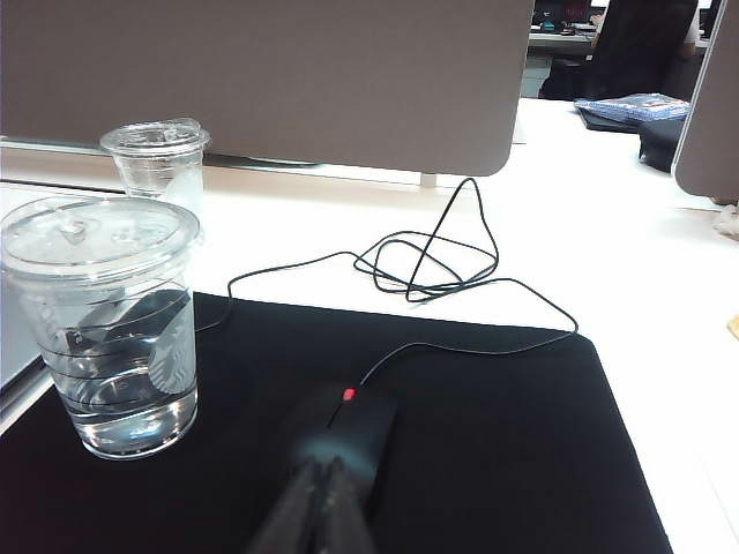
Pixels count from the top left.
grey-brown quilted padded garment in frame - No.
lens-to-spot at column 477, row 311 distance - 44.4 cm.
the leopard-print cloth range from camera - Leopard-print cloth not found.
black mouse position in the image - column 345, row 427
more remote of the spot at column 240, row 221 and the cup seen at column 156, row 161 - The spot at column 240, row 221.
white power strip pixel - No white power strip in view.
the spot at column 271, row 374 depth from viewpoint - 35.5 cm.
